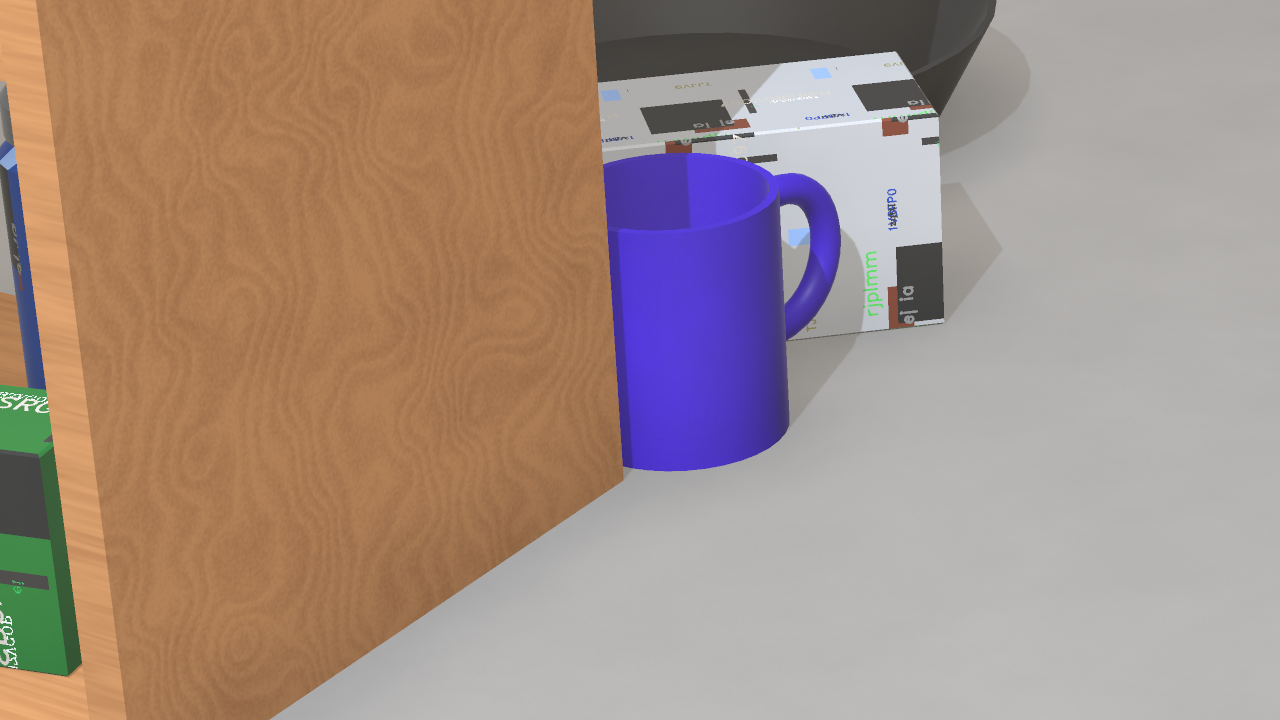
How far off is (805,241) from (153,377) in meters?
0.324

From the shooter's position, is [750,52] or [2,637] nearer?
[2,637]

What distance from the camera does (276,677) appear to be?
3.436 ft

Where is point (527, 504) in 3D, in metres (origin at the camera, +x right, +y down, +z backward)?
(-0.033, 0.042, -1.133)

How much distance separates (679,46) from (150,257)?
580mm

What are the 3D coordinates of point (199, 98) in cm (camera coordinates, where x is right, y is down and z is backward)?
(-11.2, -6.6, -97.5)

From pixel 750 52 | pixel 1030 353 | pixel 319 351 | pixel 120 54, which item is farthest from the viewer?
pixel 750 52

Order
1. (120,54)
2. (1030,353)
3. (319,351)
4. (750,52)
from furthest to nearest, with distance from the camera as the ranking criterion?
(750,52) → (1030,353) → (319,351) → (120,54)

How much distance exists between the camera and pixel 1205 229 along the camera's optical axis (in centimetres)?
133.1

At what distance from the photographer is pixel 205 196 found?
0.984 meters

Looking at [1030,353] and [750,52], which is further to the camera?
[750,52]

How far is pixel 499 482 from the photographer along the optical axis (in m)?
1.118

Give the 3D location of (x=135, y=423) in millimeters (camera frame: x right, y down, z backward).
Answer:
(-128, 16, -978)

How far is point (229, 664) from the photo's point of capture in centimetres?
102.9

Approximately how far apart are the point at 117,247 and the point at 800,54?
58.9 centimetres

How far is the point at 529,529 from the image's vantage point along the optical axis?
3.727 ft

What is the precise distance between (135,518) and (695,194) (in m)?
0.283

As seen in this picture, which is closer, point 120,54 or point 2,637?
point 120,54

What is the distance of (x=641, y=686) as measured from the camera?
1053mm

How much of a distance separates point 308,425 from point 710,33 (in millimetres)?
534

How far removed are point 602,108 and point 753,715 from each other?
0.290m

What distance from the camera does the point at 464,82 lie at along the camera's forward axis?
106.8 centimetres

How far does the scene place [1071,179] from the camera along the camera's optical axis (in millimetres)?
1381
